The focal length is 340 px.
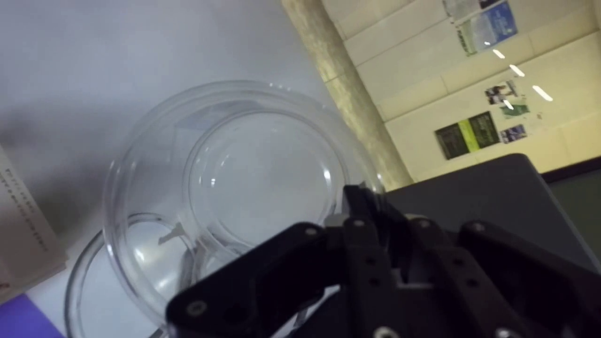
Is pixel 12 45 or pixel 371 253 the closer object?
pixel 371 253

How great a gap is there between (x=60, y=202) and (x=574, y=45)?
17.134 feet

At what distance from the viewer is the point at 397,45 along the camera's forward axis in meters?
4.418

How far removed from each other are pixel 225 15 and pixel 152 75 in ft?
0.896

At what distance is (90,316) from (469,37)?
4868mm

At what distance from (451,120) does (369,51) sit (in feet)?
4.740

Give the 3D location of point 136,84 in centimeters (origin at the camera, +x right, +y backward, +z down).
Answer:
(-19.0, -39.5, -9.9)

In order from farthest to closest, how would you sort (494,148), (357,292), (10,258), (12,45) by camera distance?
1. (494,148)
2. (12,45)
3. (10,258)
4. (357,292)

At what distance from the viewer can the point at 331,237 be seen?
0.417 feet

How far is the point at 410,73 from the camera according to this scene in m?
4.504

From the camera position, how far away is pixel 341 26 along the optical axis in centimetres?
445.9

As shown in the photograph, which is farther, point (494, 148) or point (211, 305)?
point (494, 148)

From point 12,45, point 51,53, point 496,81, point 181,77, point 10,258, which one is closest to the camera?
point 10,258

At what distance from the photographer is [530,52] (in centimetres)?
414.0

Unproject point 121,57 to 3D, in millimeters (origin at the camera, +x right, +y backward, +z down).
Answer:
(-204, -391, -129)

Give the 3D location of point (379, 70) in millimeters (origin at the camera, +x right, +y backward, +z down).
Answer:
(1023, -4580, -1330)

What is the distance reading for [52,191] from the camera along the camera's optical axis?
280 mm

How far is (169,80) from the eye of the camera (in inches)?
17.53

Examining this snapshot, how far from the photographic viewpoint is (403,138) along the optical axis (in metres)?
4.878

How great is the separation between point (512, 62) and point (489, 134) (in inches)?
36.65

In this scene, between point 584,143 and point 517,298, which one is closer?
point 517,298

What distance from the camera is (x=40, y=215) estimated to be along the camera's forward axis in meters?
0.245

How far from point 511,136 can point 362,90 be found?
6.673ft
